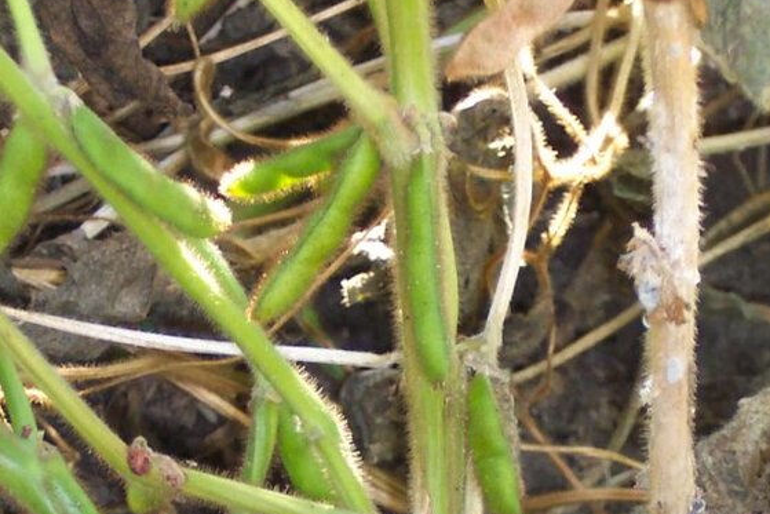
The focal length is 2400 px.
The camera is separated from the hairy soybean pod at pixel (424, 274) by 18.1 inches.
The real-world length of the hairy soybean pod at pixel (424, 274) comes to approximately 1.7 inches.
